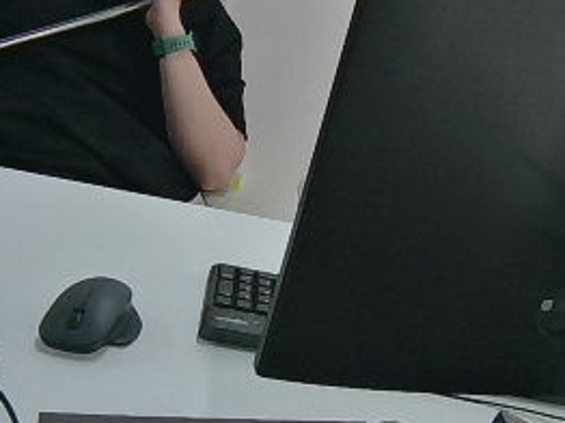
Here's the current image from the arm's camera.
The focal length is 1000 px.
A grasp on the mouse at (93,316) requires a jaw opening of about 7.8cm.
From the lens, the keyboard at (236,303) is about 93.8cm away.
